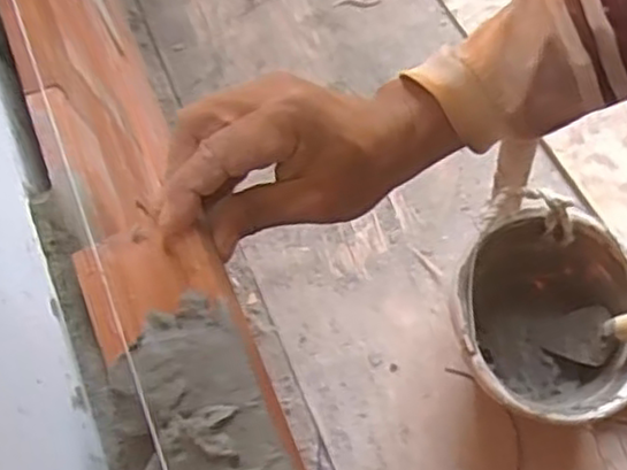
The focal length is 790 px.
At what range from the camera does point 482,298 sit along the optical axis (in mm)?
1000

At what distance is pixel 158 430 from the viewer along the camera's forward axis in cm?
33.8

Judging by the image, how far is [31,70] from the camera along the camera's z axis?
1.483 feet

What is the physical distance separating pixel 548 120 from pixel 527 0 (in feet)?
0.213

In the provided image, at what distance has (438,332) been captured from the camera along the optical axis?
107.0 centimetres

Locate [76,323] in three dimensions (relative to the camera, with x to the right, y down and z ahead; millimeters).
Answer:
(-118, 45, 408)

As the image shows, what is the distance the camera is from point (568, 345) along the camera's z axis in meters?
0.993

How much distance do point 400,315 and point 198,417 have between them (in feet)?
2.528

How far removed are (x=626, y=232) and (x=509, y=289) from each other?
22.7cm

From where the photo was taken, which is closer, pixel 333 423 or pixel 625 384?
pixel 625 384

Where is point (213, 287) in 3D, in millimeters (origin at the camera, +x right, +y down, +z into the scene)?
(-46, 24, 369)

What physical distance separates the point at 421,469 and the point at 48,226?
710 millimetres

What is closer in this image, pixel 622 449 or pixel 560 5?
pixel 560 5

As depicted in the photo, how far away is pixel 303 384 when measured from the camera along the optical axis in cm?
106.4

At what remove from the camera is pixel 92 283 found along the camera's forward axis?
396 mm

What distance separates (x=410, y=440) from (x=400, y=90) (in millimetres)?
699

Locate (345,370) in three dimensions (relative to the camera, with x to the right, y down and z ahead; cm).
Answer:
(4.4, 18.4, 106.5)

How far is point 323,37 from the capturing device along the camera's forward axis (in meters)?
1.250

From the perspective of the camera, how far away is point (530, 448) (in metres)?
1.000

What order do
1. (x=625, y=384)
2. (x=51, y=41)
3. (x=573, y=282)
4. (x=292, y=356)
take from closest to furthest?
(x=51, y=41), (x=625, y=384), (x=573, y=282), (x=292, y=356)

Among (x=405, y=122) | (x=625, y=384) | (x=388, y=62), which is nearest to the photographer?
(x=405, y=122)

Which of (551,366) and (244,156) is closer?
(244,156)

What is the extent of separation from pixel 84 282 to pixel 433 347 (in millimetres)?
732
